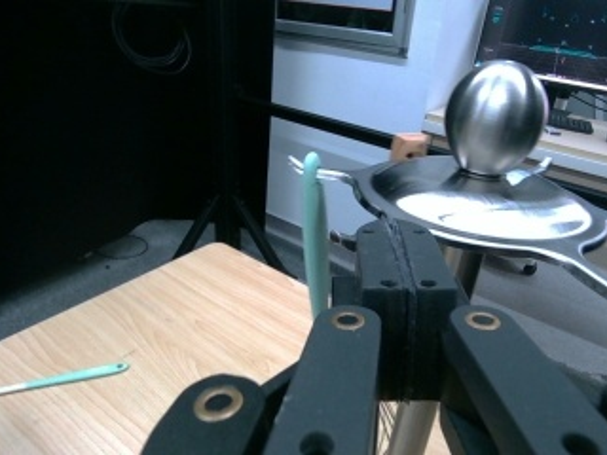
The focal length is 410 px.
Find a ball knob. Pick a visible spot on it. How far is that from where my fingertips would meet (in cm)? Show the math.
Where the fingertips would meet: pixel (386, 251), depth ≈ 11.2 cm
Ball knob: pixel (496, 116), depth ≈ 12.4 cm
Ahead = object depth - fingertip depth = 12.4 - 11.2 = 1.2 cm
Right of the fingertips ≈ 3.4 cm
Down from the fingertips ≈ -4.0 cm
Distance = √(ahead² + right² + down²) = √(1.2² + 3.4² + (-4.0)²) = 5.4 cm
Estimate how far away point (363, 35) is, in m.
1.433
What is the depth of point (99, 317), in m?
0.609
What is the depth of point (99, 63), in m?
1.281
